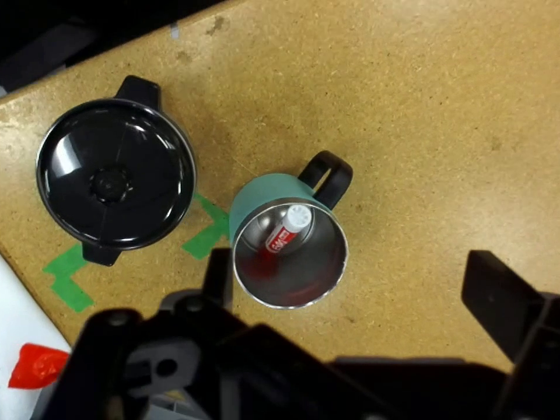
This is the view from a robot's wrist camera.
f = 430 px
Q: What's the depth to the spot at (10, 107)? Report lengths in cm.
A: 37.1 cm.
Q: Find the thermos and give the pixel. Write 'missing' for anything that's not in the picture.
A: (263, 192)
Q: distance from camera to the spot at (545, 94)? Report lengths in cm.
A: Depth: 43.3 cm.
